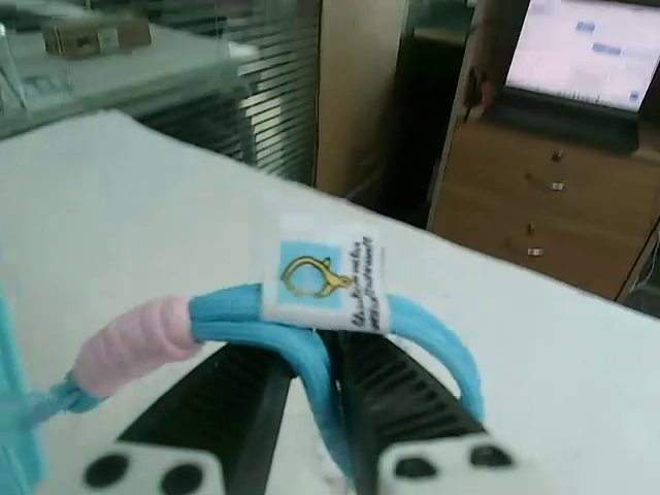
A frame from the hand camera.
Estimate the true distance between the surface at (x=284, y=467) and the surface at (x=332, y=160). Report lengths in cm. About 104.2 cm, straight-line.
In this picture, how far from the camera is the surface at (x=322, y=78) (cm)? About 110.4 cm.
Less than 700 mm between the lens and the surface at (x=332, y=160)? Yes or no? no
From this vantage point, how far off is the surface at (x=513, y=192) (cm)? Looks like 116.9 cm.
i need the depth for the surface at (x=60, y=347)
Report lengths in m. The depth is 0.345 m.
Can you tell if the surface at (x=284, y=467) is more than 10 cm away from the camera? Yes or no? yes
